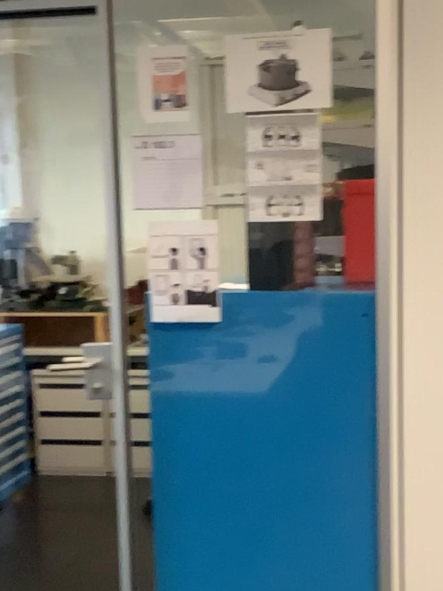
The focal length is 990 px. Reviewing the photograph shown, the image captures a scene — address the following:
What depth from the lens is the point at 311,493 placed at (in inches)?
115

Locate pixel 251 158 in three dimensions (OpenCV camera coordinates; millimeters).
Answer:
(84, -385, 2823)

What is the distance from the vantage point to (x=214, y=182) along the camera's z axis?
2.88 m

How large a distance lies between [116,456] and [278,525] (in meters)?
0.53

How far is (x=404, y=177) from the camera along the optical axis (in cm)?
275

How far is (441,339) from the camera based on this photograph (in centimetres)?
277

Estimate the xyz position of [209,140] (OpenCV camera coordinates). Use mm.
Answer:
(-35, -442, 2857)

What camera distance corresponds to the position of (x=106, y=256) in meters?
2.93

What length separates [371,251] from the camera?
2.79 metres

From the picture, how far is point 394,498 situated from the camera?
9.27 feet

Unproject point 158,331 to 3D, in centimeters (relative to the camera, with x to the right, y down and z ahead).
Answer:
(-19, 11, 296)

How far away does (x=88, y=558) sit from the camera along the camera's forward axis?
4.10 m

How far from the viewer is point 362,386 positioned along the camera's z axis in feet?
9.36
